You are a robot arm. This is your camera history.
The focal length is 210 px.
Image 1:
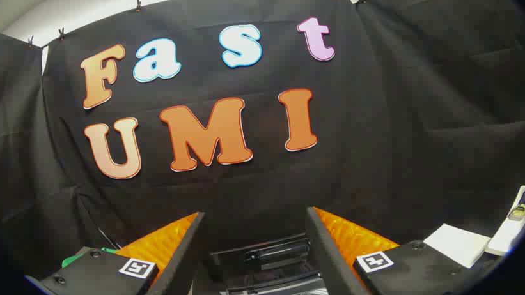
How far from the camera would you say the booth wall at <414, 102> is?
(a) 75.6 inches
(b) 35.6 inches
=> b
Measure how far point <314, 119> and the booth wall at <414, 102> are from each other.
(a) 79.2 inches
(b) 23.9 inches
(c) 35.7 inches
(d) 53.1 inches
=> b
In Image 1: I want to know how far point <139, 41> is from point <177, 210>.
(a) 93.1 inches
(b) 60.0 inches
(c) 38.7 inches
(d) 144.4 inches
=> c
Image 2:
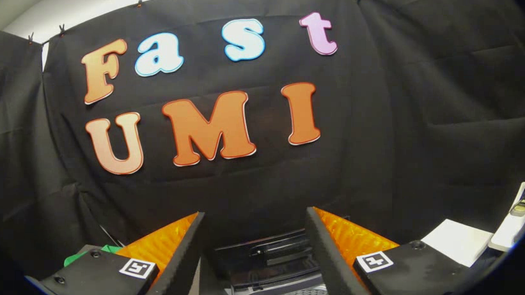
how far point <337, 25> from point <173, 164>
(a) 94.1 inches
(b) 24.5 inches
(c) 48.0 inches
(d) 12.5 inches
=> c
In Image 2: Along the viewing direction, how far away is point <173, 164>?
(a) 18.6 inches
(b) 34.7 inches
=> b
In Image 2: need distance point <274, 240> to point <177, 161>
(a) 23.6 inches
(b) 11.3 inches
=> a
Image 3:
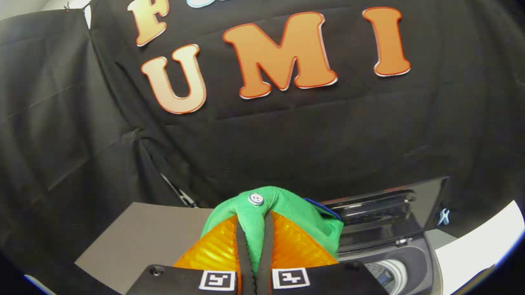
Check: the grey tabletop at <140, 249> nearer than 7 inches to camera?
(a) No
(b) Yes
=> a
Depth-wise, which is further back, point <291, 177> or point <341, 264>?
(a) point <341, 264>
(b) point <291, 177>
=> b
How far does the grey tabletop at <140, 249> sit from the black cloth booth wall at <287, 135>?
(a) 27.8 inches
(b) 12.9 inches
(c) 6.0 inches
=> a
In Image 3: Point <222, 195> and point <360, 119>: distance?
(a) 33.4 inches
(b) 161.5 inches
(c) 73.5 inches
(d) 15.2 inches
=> a
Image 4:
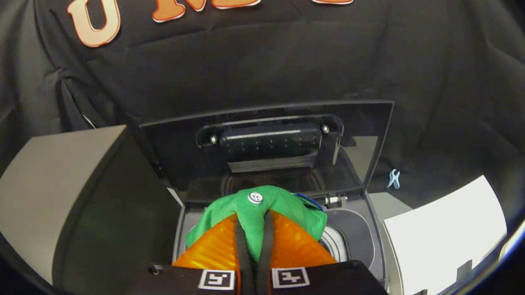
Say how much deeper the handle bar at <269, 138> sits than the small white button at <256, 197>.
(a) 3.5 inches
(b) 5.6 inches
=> b
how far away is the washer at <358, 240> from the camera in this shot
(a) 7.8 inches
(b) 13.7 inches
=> b
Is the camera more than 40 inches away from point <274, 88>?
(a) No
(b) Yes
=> a
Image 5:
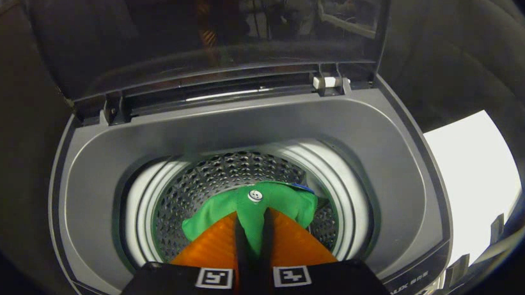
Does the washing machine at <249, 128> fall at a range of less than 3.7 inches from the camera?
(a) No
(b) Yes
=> a
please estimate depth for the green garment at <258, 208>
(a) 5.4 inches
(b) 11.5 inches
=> a
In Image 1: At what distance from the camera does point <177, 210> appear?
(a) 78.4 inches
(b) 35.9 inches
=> b
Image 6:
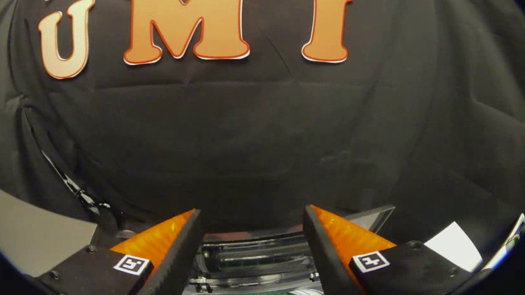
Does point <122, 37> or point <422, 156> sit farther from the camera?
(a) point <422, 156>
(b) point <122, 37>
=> a
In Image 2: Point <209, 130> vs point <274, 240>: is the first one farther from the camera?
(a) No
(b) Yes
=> b
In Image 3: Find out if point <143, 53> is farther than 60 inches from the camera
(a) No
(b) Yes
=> a
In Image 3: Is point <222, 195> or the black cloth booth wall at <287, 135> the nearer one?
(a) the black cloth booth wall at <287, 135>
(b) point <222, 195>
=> a
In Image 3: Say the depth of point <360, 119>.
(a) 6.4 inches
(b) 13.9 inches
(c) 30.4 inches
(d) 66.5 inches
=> c
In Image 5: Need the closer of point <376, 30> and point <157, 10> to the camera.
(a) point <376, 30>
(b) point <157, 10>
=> b
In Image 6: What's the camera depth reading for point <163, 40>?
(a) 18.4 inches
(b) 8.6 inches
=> a
